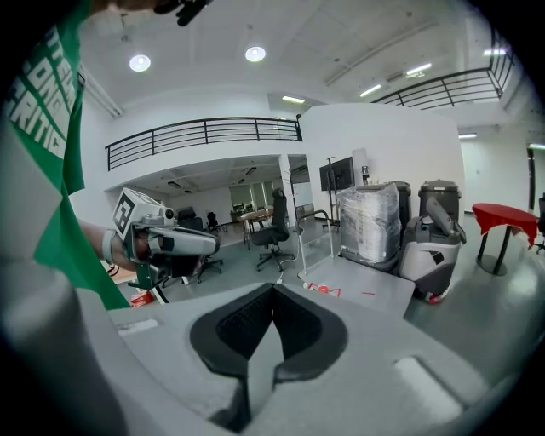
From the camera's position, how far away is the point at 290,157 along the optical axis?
14.460ft

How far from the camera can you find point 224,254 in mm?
2854

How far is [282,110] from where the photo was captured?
4.163m

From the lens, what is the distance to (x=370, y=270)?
1180mm

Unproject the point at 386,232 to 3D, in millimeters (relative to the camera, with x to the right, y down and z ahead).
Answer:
(1160, 91, 1103)

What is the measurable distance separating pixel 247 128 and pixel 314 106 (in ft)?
6.839

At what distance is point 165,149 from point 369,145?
4830 mm

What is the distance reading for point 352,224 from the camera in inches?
55.91

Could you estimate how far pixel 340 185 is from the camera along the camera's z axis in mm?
2751

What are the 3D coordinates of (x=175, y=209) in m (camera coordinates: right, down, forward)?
(-4.897, -0.706, 5.513)

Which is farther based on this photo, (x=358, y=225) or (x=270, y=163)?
(x=270, y=163)

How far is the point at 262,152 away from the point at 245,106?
1703 mm

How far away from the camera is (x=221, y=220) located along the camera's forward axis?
599.2 cm

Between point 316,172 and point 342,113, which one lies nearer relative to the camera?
point 342,113

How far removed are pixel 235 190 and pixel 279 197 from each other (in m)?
4.409

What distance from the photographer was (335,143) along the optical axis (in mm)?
2796

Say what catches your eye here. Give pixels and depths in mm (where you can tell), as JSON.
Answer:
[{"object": "grey machine", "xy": [434, 243]}, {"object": "cart", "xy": [375, 295], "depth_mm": 860}, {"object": "red table", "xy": [504, 214]}]

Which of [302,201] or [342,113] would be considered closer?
[342,113]
